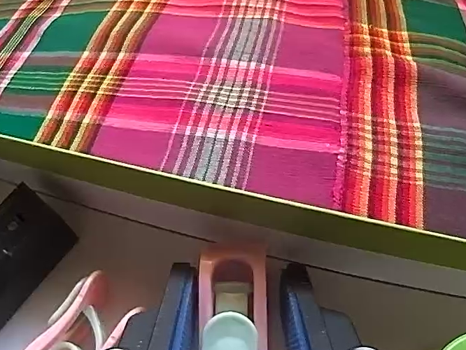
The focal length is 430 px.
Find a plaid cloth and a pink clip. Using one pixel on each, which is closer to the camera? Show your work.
Plaid cloth: pixel (297, 60), depth: about 18.8 cm
Pink clip: pixel (231, 326), depth: about 10.2 cm
Depths: 10.2 < 18.8
Closer to the camera: pink clip
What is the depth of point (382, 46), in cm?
19.1
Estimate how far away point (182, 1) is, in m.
0.22
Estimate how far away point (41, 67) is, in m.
0.20
